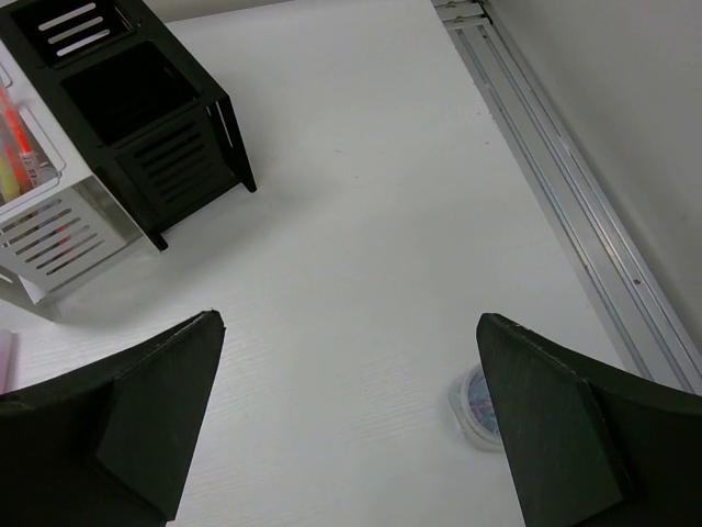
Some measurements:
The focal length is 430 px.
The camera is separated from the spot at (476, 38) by 544mm.
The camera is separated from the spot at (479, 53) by 533mm.
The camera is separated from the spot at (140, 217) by 360mm.
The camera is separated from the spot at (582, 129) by 505mm.
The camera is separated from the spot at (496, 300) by 387mm.
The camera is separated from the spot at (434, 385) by 357mm.
